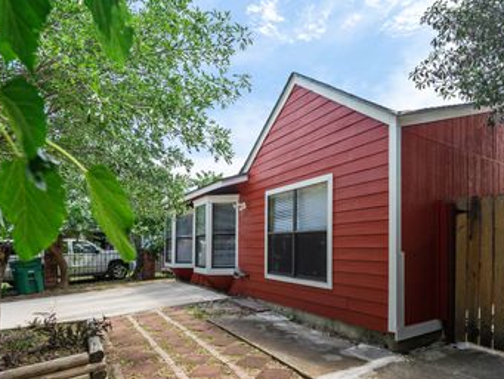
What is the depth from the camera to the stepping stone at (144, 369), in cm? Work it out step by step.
Edges: (127, 371), (161, 365)
Real size parallel to the image plane ≈ 35.9 cm
Apparent size = √((161 − 127)² + (371 − 365)²) = 35 px
Focal length ≈ 350 px
Depth = focal length × real size / apparent size = 350 × 35.9 / 35 = 359.0 cm
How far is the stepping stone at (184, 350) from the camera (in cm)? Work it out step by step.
Edges: (172, 349), (193, 349)
Real size parallel to the image plane ≈ 25.1 cm
Apparent size = 193 − 172 = 21 px
Depth = focal length × real size / apparent size = 350 × 25.1 / 21 = 418.3 cm
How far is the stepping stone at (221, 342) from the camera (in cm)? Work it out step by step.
Edges: (211, 343), (234, 339)
Real size parallel to the image plane ≈ 32.1 cm
Apparent size = √((234 − 211)² + (343 − 339)²) = 23 px
Depth = focal length × real size / apparent size = 350 × 32.1 / 23 = 488.5 cm
